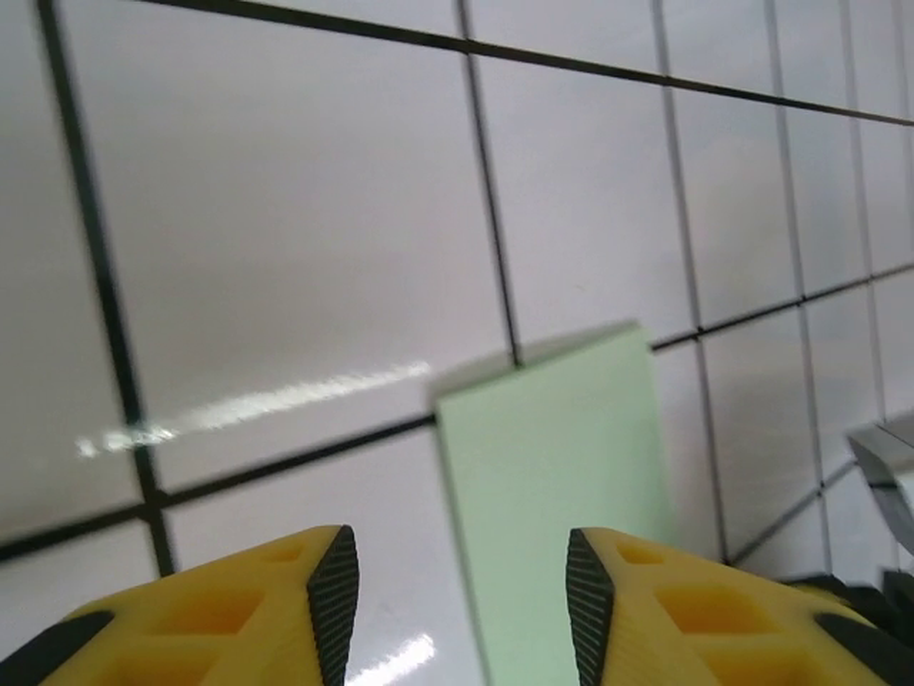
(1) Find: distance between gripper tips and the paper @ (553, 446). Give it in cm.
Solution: It's 8.7 centimetres.
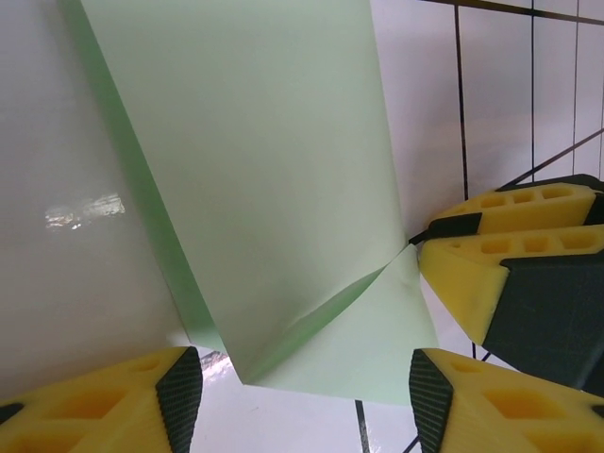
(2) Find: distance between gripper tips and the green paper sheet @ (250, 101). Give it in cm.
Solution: It's 7.2 centimetres.
